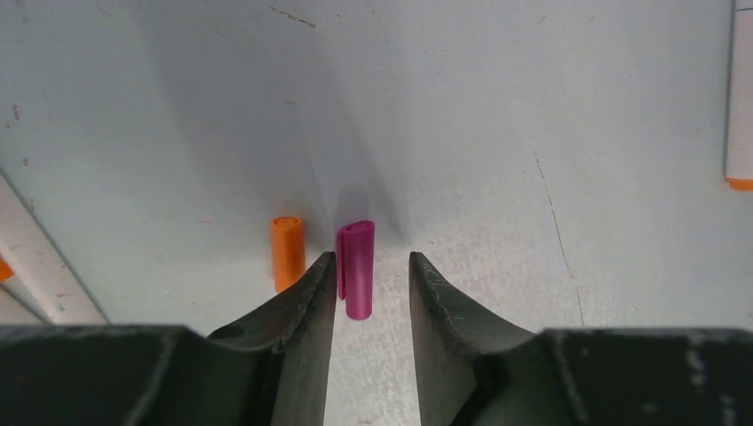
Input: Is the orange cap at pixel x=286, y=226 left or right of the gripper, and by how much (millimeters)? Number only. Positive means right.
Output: -32
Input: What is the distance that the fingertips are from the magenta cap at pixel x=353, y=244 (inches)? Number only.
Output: 0.4
